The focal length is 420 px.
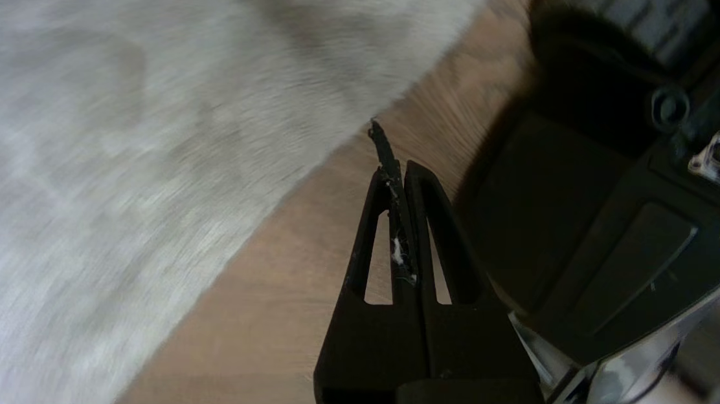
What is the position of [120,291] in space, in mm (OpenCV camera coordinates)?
(-168, 63, 298)

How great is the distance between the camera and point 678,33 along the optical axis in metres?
0.287

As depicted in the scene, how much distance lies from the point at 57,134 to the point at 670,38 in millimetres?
390

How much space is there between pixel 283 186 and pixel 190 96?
4.05 inches

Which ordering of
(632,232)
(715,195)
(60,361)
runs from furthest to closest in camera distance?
(60,361), (632,232), (715,195)

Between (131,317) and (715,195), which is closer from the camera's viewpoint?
(715,195)

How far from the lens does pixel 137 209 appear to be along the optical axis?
266 millimetres

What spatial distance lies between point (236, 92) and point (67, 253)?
0.468 ft

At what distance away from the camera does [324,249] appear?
420 mm

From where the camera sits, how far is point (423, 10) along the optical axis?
0.279m

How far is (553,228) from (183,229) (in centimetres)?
28.9

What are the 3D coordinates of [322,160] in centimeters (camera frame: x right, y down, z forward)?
(-2.9, -3.2, 32.8)

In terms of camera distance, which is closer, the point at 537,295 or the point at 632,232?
the point at 632,232

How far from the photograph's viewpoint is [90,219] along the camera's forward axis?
253 mm

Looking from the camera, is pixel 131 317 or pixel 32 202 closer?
pixel 32 202

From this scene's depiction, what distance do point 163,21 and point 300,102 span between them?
9.7 cm

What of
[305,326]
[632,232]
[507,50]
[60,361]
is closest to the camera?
[632,232]

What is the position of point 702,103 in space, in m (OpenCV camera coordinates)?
(0.216, -0.062, 0.257)

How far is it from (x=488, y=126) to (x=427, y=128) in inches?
3.89

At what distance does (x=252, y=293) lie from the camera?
1.293 feet

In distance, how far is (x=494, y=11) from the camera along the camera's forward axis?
0.366 meters

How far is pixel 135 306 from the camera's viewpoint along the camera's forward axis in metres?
0.315

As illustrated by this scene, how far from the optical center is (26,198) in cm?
22.5
